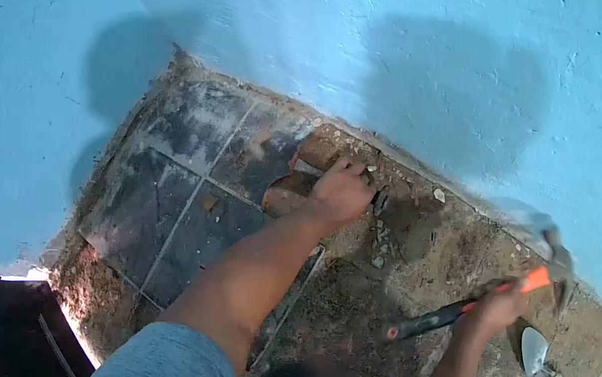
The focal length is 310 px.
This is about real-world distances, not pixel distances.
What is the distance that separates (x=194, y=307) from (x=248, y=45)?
46.7cm

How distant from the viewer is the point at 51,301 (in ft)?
1.970

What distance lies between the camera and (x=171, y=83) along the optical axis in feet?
2.425

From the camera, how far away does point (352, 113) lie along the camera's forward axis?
0.566 metres

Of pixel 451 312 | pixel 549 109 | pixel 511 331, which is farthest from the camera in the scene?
pixel 511 331

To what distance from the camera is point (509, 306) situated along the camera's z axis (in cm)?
34.2

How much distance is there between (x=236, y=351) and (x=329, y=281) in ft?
1.275

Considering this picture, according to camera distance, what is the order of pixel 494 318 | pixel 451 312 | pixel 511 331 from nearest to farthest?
pixel 494 318 → pixel 451 312 → pixel 511 331

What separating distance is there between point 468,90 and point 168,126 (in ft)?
2.158

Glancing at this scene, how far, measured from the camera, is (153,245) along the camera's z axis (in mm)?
637

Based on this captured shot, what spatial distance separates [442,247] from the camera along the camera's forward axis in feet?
1.921

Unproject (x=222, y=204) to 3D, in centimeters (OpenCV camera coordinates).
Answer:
(-16.5, 3.3, 63.9)

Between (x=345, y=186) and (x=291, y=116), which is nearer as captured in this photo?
(x=345, y=186)

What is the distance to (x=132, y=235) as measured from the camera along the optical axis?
0.646m

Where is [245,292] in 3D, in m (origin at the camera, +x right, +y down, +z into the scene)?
(-0.052, 0.097, 0.277)

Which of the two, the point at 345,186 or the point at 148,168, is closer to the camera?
the point at 345,186

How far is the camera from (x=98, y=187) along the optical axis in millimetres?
683

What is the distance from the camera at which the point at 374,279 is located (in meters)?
0.583

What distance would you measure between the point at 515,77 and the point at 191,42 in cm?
65.4

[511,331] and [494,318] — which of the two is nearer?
[494,318]

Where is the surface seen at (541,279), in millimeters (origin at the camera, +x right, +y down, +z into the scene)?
(368, 129, 352)

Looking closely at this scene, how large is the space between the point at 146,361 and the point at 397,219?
53.1 centimetres

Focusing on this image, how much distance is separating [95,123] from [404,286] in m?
0.770
